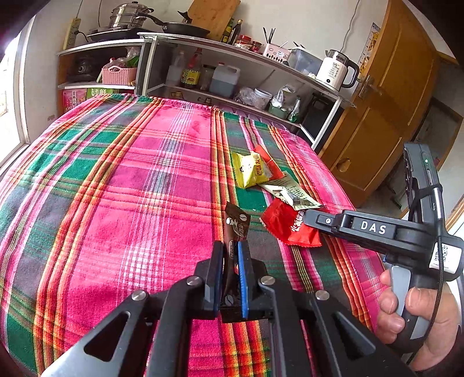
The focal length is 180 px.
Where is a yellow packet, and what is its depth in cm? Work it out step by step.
Position in the image: (252, 170)
Edge pixels: (234, 171), (265, 163)
Size in the image = sqrt((265 - 234)^2 + (171 - 163)^2) = 32 px
Actual size: about 4.0 cm
Depth = focal length * actual size / size in the image = 180 * 4.0 / 32 = 22.5 cm
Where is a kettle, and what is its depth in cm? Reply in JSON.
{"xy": [332, 72], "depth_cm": 61.3}
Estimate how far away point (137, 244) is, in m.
0.12
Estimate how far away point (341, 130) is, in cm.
89.9
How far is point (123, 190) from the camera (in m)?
0.15
